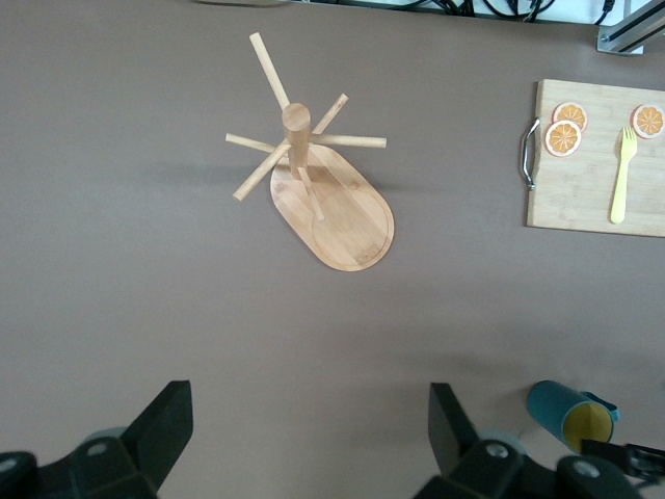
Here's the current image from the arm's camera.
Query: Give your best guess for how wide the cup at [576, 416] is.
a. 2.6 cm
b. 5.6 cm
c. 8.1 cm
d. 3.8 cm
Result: c.
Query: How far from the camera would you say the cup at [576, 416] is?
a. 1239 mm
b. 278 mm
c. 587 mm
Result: c.
